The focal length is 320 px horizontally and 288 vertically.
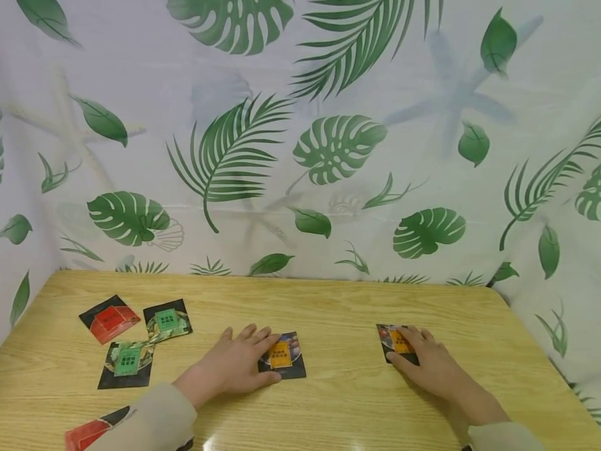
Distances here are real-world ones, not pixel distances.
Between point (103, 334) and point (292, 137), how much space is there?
0.510 meters

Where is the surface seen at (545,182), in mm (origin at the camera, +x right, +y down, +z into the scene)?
(415, -81, 610)

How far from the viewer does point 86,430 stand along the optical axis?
429mm

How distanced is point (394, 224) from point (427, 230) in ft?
0.240

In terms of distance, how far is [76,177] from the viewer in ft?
1.672

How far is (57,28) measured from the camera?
368 millimetres

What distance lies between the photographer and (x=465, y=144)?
558 mm

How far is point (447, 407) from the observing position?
0.561m

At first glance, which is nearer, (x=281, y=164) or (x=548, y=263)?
(x=281, y=164)

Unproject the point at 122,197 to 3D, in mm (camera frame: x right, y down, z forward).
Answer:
(-318, -56, 546)

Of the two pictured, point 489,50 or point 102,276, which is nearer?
point 489,50

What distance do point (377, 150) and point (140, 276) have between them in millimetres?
561

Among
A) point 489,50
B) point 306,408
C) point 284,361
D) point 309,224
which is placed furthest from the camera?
point 309,224

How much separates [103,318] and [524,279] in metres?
0.843

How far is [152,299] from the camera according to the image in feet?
2.060

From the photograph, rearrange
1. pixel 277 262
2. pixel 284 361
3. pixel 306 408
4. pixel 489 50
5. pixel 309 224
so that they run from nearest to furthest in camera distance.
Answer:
1. pixel 489 50
2. pixel 306 408
3. pixel 284 361
4. pixel 309 224
5. pixel 277 262

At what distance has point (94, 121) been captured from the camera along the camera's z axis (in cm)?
44.9

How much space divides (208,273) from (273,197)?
0.869ft

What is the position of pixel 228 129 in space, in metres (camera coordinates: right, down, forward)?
(-0.111, -0.163, 0.488)

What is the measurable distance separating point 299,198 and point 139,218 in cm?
30.3

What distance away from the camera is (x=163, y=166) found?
20.41 inches

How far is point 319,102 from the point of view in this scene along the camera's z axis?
1.551 ft

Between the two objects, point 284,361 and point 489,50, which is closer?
point 489,50
